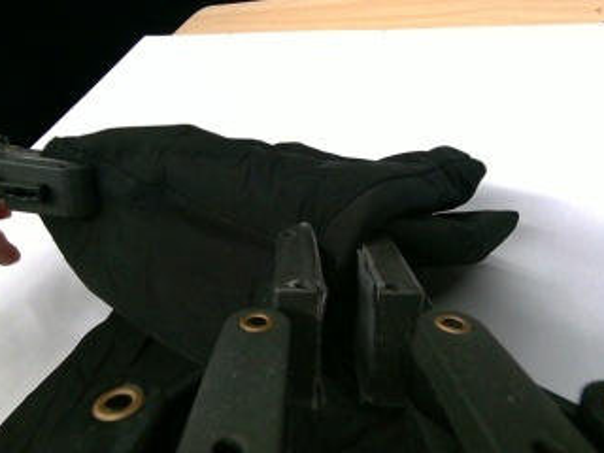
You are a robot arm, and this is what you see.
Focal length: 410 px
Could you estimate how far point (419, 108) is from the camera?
0.246 metres
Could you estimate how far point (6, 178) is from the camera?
0.173 metres
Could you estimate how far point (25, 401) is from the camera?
0.235 metres
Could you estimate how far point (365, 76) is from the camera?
0.289 metres
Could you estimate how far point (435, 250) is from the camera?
0.122 metres
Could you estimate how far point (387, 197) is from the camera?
0.101 metres
